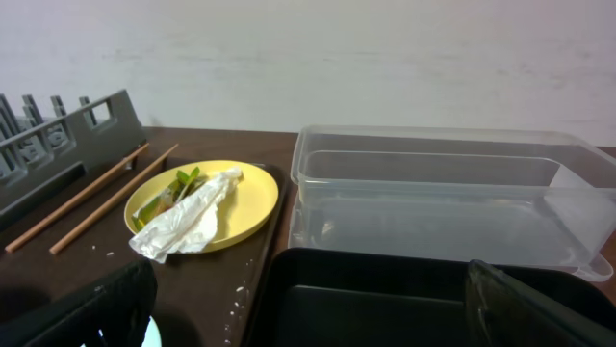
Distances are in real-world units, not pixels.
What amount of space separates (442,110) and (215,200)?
436mm

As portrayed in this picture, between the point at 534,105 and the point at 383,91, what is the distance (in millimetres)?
267

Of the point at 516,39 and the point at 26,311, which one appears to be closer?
the point at 26,311

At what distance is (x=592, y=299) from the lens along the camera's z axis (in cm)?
24.7

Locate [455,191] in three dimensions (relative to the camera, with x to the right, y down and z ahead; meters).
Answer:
(0.129, 0.016, 0.266)

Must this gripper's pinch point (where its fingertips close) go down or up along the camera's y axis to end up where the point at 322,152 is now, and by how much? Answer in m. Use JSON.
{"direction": "up", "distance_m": 0.059}

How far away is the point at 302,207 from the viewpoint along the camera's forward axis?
0.30 meters

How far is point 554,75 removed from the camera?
20.56 inches

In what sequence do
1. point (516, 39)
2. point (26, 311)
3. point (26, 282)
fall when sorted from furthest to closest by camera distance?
1. point (516, 39)
2. point (26, 282)
3. point (26, 311)

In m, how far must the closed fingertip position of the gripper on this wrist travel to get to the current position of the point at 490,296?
0.05

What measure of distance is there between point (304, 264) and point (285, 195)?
0.493 ft

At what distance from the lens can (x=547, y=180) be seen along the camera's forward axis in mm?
383

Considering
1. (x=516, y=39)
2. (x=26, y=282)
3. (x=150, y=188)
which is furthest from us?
(x=516, y=39)

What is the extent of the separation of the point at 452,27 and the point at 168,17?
486 millimetres

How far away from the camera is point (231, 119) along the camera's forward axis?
62.7cm

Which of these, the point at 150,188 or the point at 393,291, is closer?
the point at 393,291

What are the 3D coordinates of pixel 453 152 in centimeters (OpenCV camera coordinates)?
(18.4, -2.4, 38.5)

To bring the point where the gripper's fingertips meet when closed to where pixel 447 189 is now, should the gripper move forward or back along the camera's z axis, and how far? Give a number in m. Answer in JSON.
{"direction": "forward", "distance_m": 0.171}

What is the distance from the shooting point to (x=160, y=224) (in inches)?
12.46

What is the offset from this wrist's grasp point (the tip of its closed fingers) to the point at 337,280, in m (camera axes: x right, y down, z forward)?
(0.030, 0.067, 0.196)

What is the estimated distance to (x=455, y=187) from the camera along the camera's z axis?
0.27 m

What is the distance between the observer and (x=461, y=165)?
1.284 ft

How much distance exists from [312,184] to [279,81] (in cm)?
35.7

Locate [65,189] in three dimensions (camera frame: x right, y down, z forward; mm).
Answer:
(-328, 24, 424)

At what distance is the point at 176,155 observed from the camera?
1.765 ft

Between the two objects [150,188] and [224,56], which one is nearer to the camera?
[150,188]

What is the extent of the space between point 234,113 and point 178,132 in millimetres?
120
